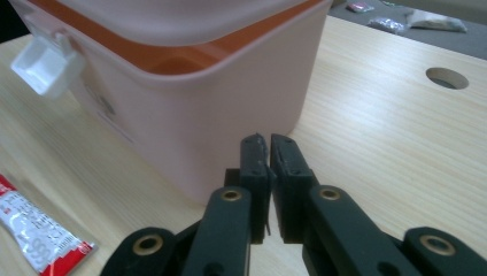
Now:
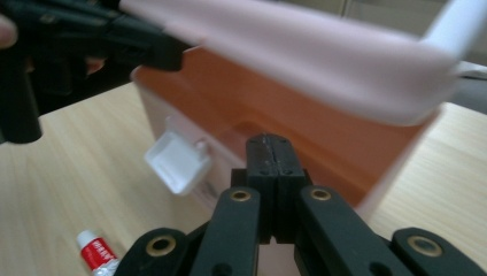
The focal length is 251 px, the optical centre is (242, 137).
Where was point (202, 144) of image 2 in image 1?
[62, 35]
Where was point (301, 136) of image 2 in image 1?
hidden
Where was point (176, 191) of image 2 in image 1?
[40, 92]
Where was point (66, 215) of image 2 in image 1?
out of view
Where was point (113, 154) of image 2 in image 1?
[23, 98]
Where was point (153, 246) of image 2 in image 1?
on the gripper
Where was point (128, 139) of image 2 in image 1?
hidden
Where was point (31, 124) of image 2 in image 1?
out of view
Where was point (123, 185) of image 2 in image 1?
[34, 127]
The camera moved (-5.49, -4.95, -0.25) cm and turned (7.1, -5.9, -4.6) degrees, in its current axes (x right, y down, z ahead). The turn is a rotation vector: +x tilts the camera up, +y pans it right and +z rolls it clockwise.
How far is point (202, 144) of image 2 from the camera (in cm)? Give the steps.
Match in image 1: (62, 35)
Lens distortion: small
Without the rotation = (62, 35) rotated by (-7.1, 5.9, 4.6) degrees = (111, 63)
Parallax in x = 111 - 202 = -91 px
Pixels from centre = 111 - 242 = -131 px
Depth = (focal length × move right - pixels from centre × move ahead) / parallax = (251 × (-5.49) - (-131) × (-0.25)) / (-91) = (-1377.99 - 32.75) / (-91) = -1410.74 / (-91) = 15.5 cm
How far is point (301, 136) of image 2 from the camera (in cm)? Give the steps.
Match in image 1: hidden, so can't triangulate
Depth by eye ≈ 31.4 cm
